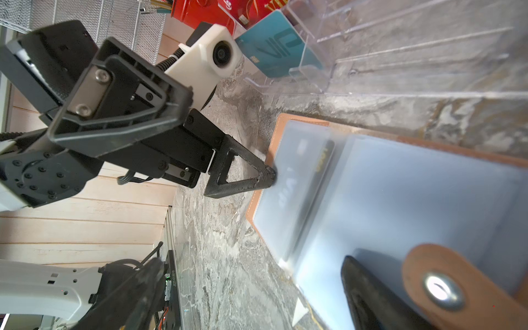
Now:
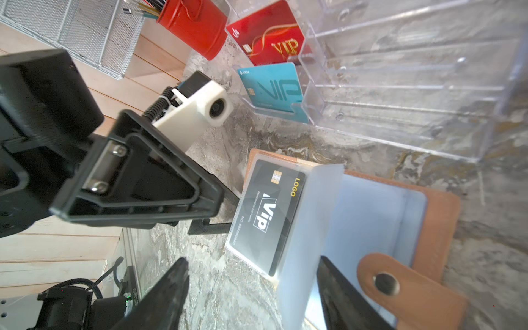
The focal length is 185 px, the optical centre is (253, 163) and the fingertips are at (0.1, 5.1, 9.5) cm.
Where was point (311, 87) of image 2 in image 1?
[312, 44]
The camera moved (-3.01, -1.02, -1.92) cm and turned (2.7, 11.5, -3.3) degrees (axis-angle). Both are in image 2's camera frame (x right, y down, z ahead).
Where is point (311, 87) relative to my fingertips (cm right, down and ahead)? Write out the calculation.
Match in image 1: (312, 44)
Lens distortion: small
Without the rotation = (312, 44) rotated by (-2.7, -11.5, 3.3) degrees = (278, 63)
Parallax in x = 278 − 311 = -33 px
Pixels from centre = 278 − 253 = 25 px
Depth = (focal length × move right − pixels from centre × move ahead) / parallax = (185 × (-3.01) − 25 × (-1.92)) / (-33) = (-556.85 − (-48)) / (-33) = -508.85 / (-33) = 15.4 cm
Right of the camera ≈ 4.8 cm
Down from the camera ≈ -5.9 cm
From the fingertips = (right, down, depth) − fingertips = (4.8, -5.9, 15.4) − (0.1, 5.1, 9.5) = (4.7, -11.0, 5.9) cm
Between the fingers? no
